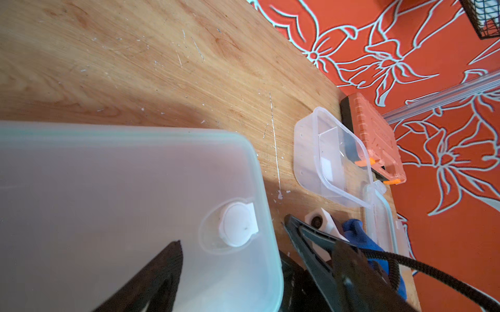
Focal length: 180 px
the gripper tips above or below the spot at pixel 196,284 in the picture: above
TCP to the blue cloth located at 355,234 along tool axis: 14.8 centimetres
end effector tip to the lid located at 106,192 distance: 12.8 centimetres
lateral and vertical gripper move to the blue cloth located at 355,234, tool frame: right by 17.7 centimetres; down by 17.1 centimetres
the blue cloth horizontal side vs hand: right
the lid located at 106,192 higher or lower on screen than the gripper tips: higher
